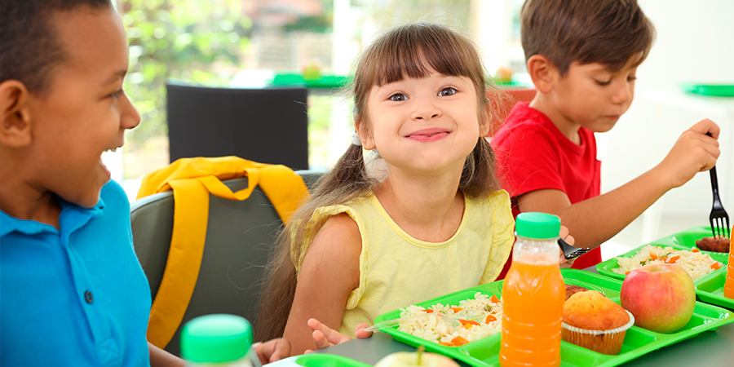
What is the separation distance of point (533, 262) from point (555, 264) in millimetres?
27

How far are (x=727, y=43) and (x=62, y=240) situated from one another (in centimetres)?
435

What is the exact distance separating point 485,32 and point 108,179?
502 cm

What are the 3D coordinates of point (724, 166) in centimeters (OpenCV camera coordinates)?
(234, -11, 402)

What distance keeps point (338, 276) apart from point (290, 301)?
0.57ft

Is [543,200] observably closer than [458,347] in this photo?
No

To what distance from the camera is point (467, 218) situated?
126 centimetres

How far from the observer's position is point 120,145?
0.74 meters

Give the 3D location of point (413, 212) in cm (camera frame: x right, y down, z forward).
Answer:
(9, 6, 120)

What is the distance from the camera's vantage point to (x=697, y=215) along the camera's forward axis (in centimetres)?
418

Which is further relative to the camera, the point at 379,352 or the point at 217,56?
the point at 217,56

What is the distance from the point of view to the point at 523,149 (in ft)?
4.88

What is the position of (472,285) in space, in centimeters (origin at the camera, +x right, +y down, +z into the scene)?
(21, 20, 123)

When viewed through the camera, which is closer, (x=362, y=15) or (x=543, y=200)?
(x=543, y=200)

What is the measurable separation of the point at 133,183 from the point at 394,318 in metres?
4.36

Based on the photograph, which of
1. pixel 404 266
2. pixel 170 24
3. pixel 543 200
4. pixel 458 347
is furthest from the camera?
pixel 170 24

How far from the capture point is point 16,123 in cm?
64

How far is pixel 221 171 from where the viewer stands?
4.09 feet

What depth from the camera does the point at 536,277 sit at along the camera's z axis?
684mm

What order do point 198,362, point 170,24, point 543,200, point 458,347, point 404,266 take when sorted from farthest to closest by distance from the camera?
1. point 170,24
2. point 543,200
3. point 404,266
4. point 458,347
5. point 198,362

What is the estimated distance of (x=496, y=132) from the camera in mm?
1754

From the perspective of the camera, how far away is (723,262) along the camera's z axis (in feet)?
3.68

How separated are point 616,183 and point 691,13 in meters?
1.19
